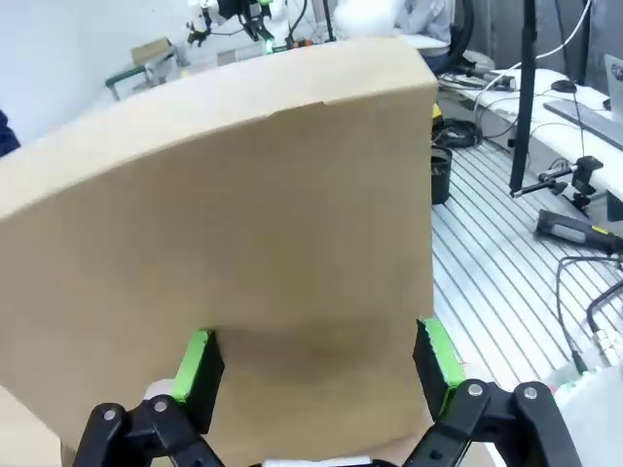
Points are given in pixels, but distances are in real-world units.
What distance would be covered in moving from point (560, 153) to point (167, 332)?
2.644 feet

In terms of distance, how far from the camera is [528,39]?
1.187 feet

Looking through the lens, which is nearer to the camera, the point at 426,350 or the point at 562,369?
the point at 426,350

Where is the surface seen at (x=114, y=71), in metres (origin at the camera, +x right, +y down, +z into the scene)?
(-1.874, -1.591, 2.730)

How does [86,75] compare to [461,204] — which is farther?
[86,75]

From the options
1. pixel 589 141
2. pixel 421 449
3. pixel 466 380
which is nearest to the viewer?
pixel 421 449

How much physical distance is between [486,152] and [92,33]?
3405 millimetres

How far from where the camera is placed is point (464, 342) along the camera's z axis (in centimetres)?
45.7

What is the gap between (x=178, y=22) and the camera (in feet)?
8.82

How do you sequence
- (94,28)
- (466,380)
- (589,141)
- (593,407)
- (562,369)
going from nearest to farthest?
(466,380)
(593,407)
(562,369)
(589,141)
(94,28)

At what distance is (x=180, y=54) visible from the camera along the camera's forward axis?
86.89 inches

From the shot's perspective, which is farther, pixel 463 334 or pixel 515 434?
pixel 463 334

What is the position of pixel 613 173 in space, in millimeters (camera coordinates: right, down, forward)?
(615, -133, 520)

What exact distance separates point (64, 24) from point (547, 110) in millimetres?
3407

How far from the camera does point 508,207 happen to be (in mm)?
658

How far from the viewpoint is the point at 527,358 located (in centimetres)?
41.2

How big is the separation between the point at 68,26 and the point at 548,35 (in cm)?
383.0

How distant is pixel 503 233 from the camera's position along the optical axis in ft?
1.99

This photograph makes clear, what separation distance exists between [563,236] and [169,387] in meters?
0.69

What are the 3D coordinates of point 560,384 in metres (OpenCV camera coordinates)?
(0.322, 0.189, 0.349)

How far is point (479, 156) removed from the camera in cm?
82.0

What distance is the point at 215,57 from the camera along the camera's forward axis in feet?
6.70

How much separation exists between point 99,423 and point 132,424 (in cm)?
1.1
